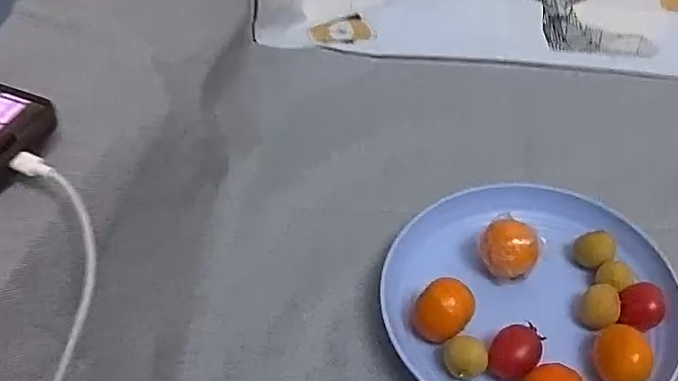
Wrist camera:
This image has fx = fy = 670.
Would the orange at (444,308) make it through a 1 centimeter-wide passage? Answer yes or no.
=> No
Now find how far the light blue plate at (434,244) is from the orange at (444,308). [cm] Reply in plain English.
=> The segment joining the orange at (444,308) and the light blue plate at (434,244) has a length of 7.1 centimeters.
